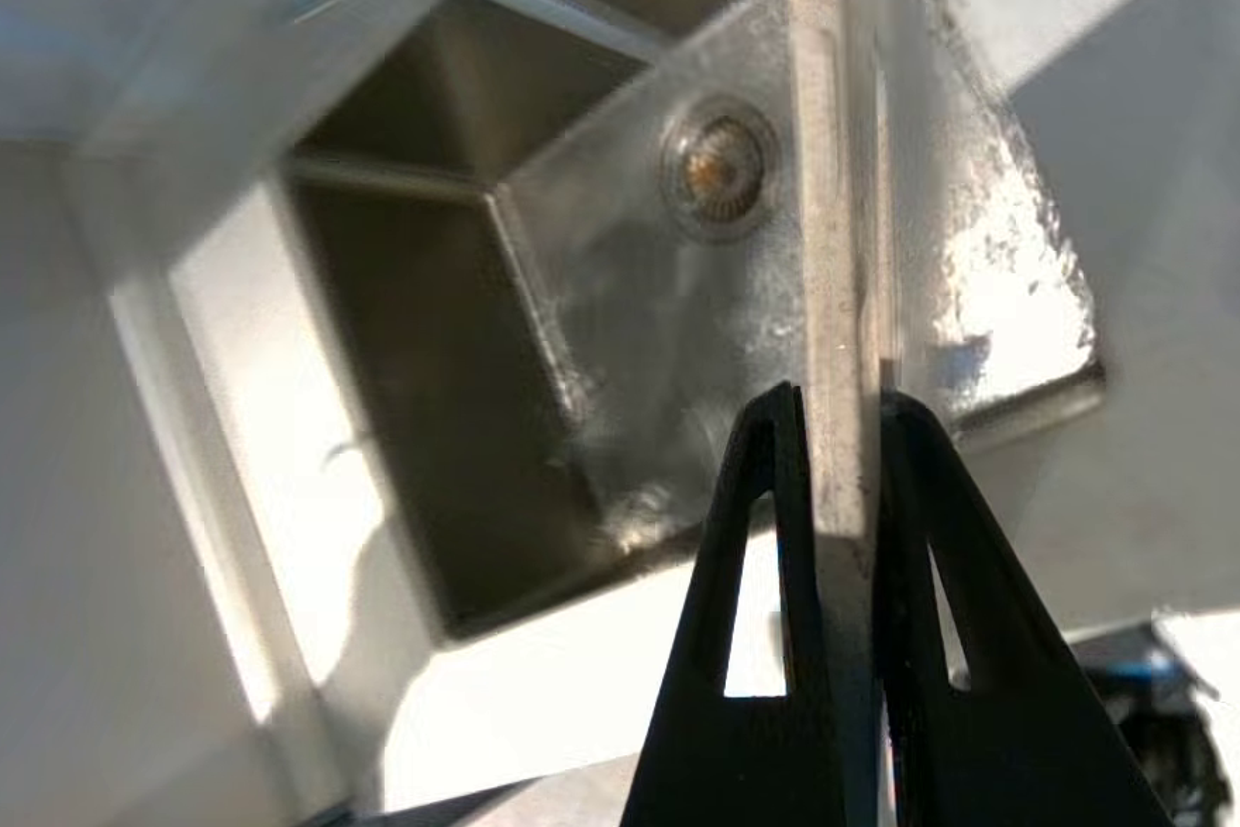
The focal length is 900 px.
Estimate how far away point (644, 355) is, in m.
0.776
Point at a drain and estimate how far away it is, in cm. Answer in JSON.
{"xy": [723, 141], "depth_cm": 71.0}
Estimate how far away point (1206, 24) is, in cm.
36.9
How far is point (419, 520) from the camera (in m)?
0.681
